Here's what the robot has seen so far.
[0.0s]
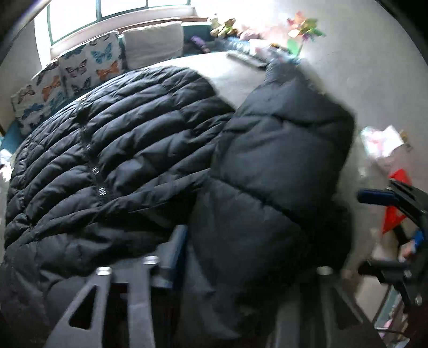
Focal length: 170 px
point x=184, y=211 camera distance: 5.4 inches
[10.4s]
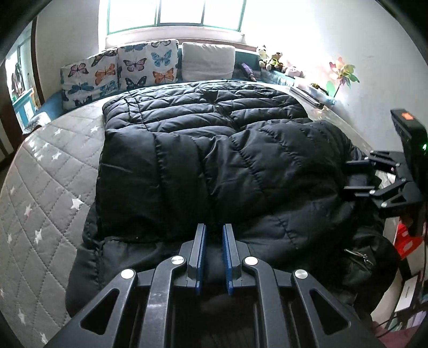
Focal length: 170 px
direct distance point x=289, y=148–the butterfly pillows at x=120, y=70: 71.0 inches
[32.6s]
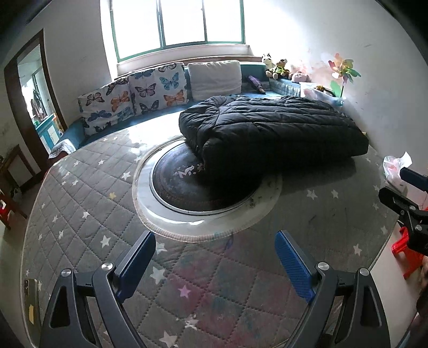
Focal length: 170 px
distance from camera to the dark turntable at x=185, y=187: 12.9 inches
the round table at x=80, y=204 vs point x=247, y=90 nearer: the round table at x=80, y=204
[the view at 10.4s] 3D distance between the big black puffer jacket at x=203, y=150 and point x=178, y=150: 1.0 inches
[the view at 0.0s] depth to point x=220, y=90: 11.0 inches
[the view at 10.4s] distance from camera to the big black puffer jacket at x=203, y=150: 6.3 inches
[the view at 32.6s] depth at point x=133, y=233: 10.5 inches
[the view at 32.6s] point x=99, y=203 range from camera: 12.9 inches
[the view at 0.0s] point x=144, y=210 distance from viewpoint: 5.1 inches
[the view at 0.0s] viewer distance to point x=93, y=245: 4.4 inches
